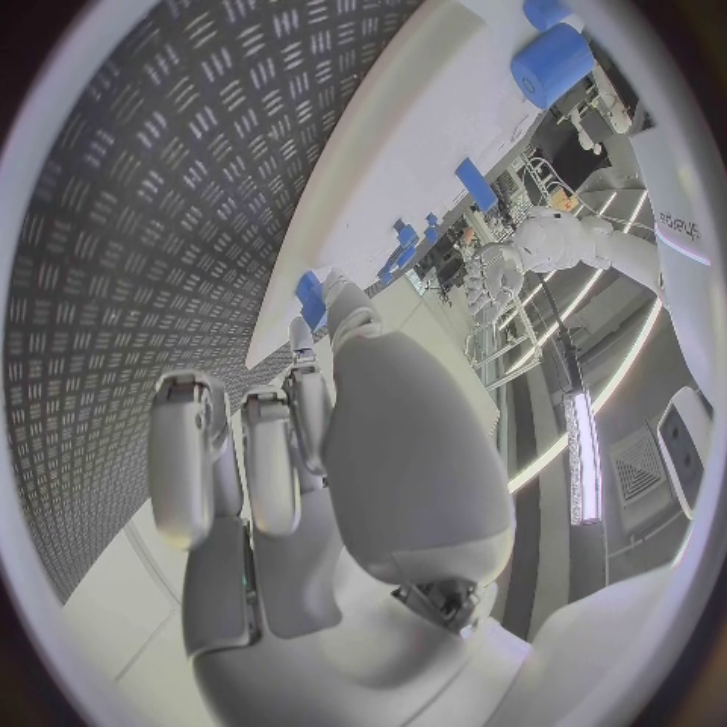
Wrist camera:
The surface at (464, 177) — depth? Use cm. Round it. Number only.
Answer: 12
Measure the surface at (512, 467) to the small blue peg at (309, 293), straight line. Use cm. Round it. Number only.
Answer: 288
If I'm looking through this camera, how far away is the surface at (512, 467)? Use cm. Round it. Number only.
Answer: 197
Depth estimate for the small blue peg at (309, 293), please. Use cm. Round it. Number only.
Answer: 12
